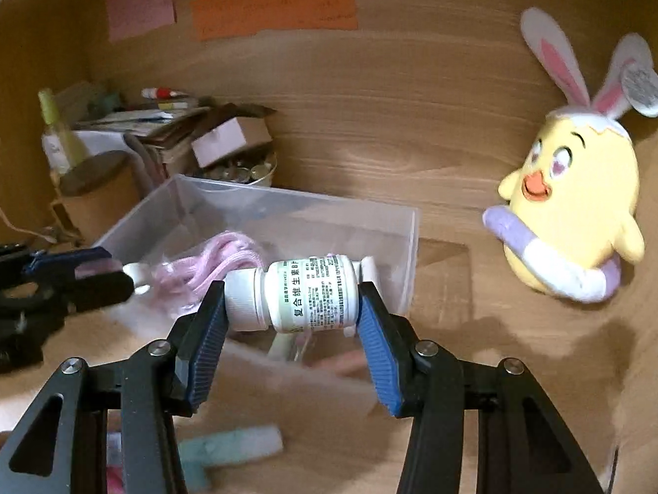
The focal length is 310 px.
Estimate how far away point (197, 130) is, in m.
0.33
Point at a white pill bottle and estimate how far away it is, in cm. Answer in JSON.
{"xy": [311, 293], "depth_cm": 10.7}
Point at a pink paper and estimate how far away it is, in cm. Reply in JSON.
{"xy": [140, 7], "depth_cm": 33.7}
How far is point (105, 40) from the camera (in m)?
0.39
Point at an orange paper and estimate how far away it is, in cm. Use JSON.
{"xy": [305, 2], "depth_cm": 28.2}
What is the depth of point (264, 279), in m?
0.11
